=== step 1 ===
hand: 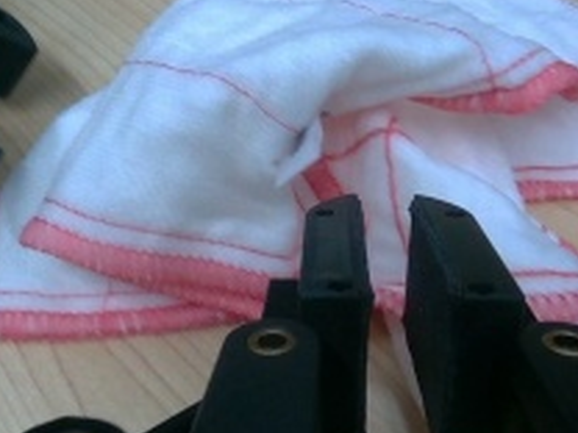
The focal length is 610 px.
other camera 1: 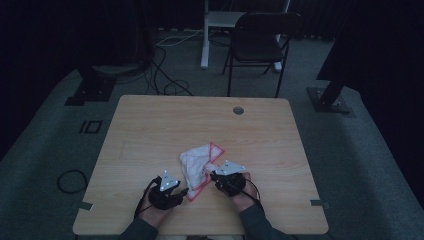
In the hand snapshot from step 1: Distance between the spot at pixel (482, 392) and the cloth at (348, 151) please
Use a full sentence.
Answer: A straight line from the spot at pixel (482, 392) to the cloth at (348, 151) would be 0.077 m long.
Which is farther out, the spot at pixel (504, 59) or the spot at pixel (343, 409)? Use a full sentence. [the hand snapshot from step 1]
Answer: Looking at the spot at pixel (504, 59) and the spot at pixel (343, 409), the one further back is the spot at pixel (504, 59).
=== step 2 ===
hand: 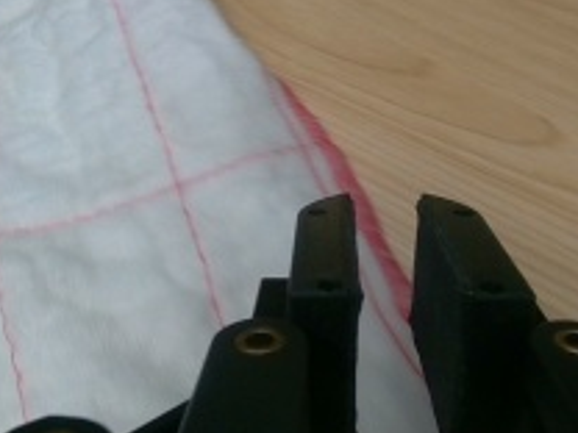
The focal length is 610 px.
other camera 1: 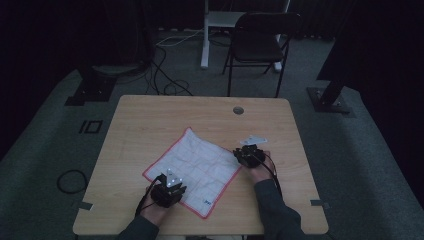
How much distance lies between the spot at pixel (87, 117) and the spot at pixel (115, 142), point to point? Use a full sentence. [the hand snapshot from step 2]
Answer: The real-world distance between the spot at pixel (87, 117) and the spot at pixel (115, 142) is approximately 0.014 m.
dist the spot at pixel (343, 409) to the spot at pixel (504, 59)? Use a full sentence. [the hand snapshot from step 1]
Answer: From the spot at pixel (343, 409) to the spot at pixel (504, 59) it is 0.094 m.
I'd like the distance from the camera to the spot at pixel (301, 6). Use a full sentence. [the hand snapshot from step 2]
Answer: From the look of it, the spot at pixel (301, 6) is 0.195 m from the camera.
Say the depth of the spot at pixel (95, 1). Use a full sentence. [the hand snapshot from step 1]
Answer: The range from the camera to the spot at pixel (95, 1) is 0.216 m.
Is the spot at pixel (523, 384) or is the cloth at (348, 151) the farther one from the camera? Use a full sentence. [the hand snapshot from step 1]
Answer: Depth comparison of the spot at pixel (523, 384) and the cloth at (348, 151): the farther is the cloth at (348, 151).
